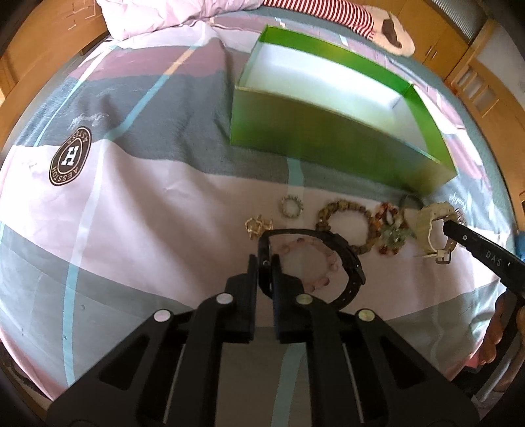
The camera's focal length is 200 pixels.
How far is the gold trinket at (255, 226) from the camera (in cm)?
16.4
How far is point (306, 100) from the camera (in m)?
0.247
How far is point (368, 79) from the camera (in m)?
0.262
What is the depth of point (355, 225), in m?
0.187
